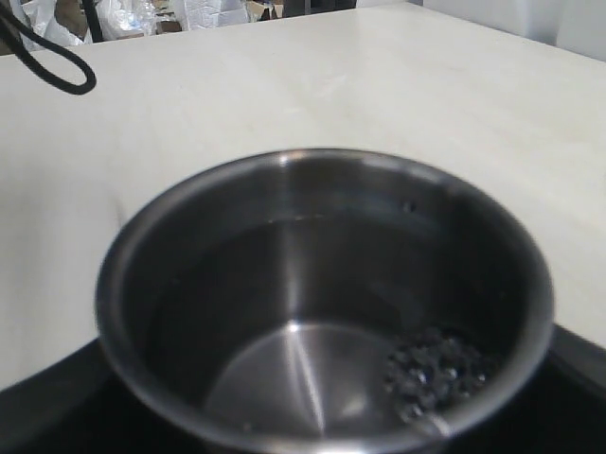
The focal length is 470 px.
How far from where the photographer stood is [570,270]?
0.711 ft

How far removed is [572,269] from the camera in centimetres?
21.8

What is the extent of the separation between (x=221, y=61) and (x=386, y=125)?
21.5cm

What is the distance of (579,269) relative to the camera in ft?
0.714

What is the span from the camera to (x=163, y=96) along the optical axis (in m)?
0.402

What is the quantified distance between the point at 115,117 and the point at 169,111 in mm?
41

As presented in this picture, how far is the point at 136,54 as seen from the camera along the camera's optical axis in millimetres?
502

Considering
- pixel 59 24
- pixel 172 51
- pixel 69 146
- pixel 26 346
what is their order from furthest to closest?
pixel 59 24 → pixel 172 51 → pixel 69 146 → pixel 26 346

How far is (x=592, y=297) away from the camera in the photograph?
0.666 feet

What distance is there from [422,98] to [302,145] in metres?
0.132

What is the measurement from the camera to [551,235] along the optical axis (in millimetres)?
238

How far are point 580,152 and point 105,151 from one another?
1.040 ft

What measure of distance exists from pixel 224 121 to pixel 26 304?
199 mm

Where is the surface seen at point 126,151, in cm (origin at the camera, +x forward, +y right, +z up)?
(31.7, -11.9, 3.8)

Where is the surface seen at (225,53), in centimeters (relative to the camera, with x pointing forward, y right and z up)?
(50.6, -8.2, 16.7)

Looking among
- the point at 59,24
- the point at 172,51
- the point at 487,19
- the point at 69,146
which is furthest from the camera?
the point at 59,24

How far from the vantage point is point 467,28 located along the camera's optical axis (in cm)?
58.3

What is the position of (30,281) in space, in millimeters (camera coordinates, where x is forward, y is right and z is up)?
(214, -123, -33)

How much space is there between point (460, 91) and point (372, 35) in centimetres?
19.5

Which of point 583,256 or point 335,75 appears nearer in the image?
point 583,256

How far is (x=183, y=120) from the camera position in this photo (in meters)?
0.359

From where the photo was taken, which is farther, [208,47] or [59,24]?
[59,24]
